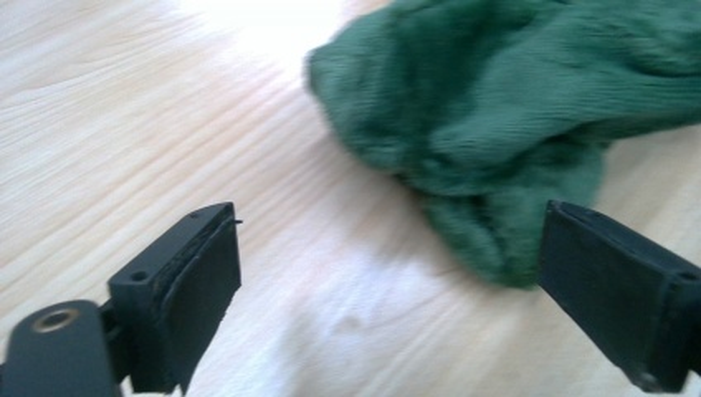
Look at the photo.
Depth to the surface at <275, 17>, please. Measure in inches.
9.0 inches

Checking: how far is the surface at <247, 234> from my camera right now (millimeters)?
156 millimeters

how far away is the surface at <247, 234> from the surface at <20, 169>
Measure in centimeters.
12.8 centimeters

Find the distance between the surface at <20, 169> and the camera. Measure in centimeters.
18.0 centimeters

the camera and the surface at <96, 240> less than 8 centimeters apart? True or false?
False

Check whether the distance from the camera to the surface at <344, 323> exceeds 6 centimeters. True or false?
True

